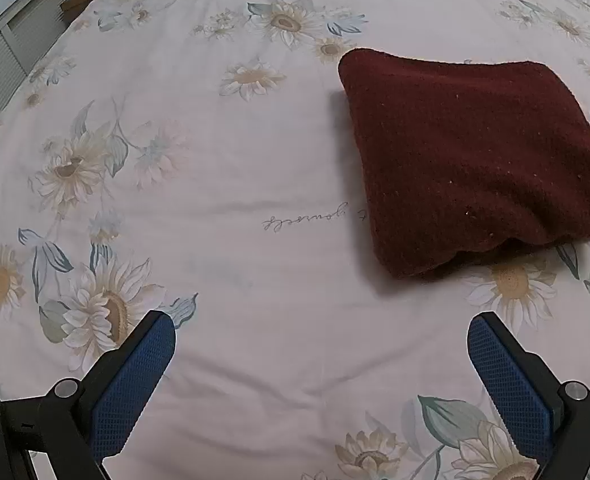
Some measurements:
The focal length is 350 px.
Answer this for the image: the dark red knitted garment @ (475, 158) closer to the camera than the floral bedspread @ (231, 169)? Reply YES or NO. YES
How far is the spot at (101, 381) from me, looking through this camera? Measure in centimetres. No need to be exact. 7 centimetres
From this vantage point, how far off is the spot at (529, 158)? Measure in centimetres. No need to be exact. 24 centimetres
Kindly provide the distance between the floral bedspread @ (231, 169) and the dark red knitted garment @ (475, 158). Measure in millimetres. 238 millimetres
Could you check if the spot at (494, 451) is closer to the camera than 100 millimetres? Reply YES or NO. NO
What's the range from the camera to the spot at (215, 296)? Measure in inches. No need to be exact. 12 inches
